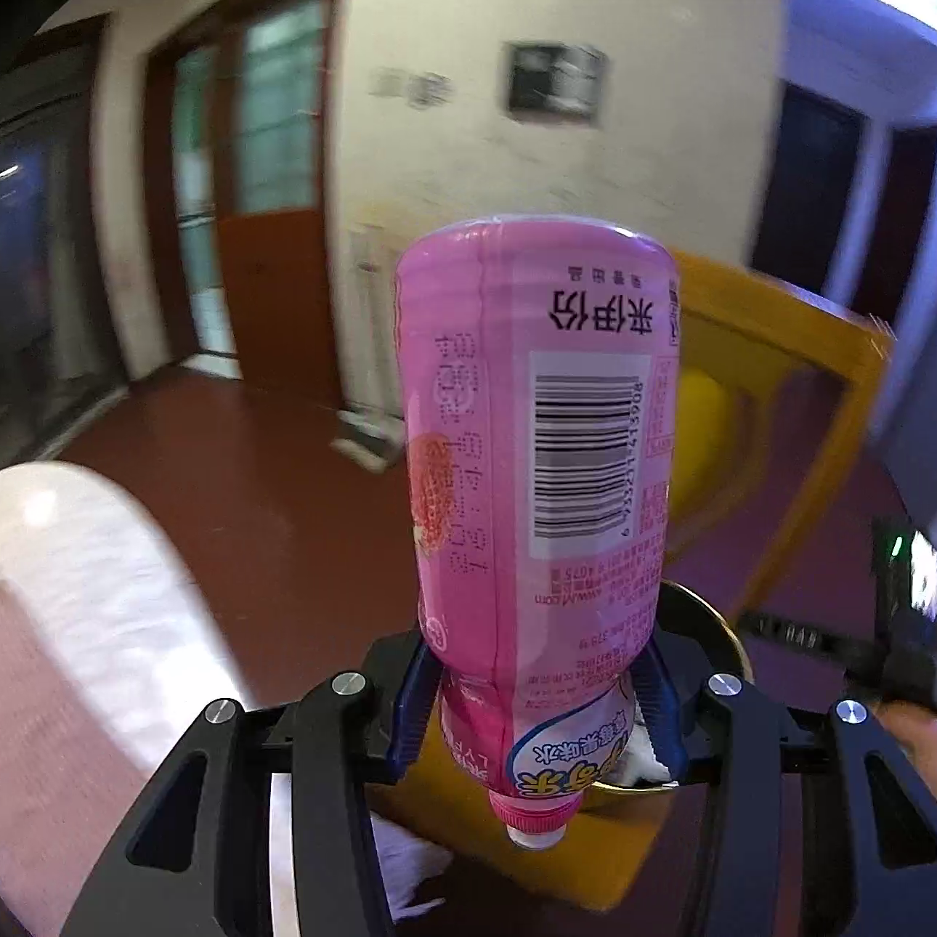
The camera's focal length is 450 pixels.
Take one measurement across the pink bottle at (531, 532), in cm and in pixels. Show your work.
True size ≈ 4.9 cm
Edges: (414, 532), (664, 532)
Size in the image = 664 − 414 = 250 px
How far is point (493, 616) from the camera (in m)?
0.078
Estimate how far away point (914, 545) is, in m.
0.195
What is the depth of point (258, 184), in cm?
138.8
